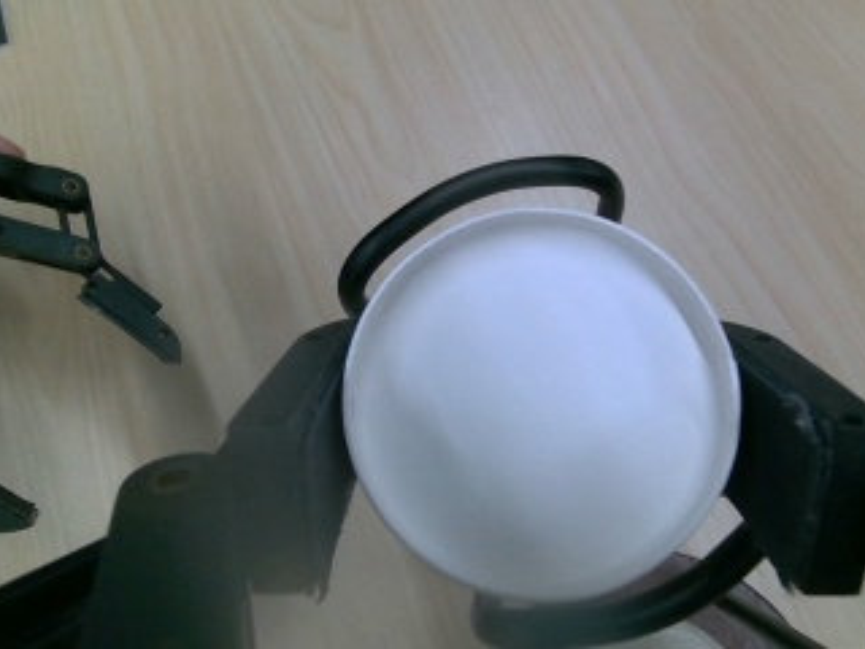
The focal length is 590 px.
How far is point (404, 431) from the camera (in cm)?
7.9
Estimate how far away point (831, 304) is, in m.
0.24
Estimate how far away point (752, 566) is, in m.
0.08
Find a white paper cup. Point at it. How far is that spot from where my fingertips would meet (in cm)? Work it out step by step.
Where the fingertips would meet: pixel (526, 358), depth ≈ 11.2 cm
White paper cup: pixel (541, 396), depth ≈ 7.9 cm
Forward = object depth - fingertip depth = 7.9 - 11.2 = -3.3 cm
Right of the fingertips ≈ 0.0 cm
Down from the fingertips ≈ 0.3 cm
Straight-line distance = √(forward² + right² + down²) = √((-3.3)² + 0.0² + 0.3²) = 3.3 cm
